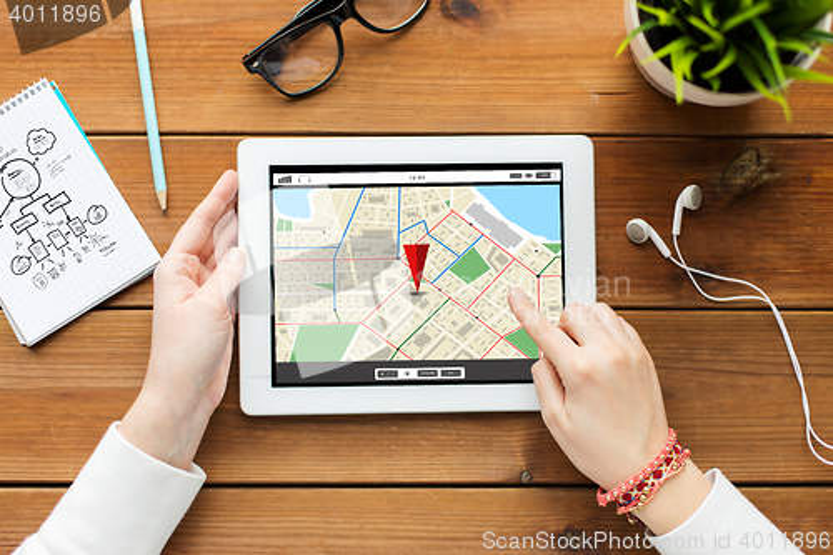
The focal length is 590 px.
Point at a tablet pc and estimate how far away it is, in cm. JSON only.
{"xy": [405, 267], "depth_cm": 40.4}
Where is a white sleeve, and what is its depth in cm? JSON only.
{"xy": [723, 527], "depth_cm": 36.3}
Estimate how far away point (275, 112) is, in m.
0.42
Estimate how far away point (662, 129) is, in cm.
42.3
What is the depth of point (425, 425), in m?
0.42
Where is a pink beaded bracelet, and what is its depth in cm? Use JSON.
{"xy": [647, 480], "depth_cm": 36.6}
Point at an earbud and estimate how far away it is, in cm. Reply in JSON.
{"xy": [688, 204], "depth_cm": 40.9}
